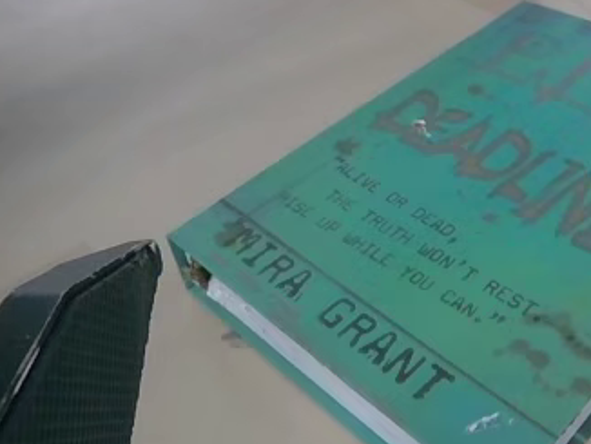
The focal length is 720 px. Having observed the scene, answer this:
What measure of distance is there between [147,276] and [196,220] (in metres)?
0.19

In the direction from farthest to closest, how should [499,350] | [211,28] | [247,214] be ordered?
1. [211,28]
2. [247,214]
3. [499,350]

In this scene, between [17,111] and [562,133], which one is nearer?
[562,133]

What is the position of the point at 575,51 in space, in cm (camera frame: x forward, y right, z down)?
(32.5, 13.4, -8.1)

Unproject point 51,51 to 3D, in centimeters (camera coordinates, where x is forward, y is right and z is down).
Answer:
(46.7, -15.9, -11.2)

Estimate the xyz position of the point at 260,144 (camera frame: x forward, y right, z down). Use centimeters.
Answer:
(36.1, -1.7, -4.0)

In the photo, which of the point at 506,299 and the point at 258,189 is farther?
the point at 258,189

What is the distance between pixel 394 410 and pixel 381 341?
0.03 metres

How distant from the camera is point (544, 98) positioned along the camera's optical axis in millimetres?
304

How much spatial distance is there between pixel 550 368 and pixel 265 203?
5.00 inches

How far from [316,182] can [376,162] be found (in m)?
0.03

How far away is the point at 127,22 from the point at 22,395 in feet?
1.48

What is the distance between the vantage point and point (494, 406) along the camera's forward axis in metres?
0.20

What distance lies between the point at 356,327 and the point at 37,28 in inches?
14.54

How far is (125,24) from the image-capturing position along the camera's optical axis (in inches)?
18.83

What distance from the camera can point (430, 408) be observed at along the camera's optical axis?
0.21 m

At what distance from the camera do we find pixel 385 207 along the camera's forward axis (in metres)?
0.27

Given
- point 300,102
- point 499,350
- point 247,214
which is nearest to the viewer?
point 499,350

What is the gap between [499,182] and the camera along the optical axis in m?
0.27

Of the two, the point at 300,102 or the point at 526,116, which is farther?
the point at 300,102

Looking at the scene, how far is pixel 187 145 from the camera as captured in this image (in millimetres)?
368

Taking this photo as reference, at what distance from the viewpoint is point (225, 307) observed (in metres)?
0.29

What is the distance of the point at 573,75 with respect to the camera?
313mm
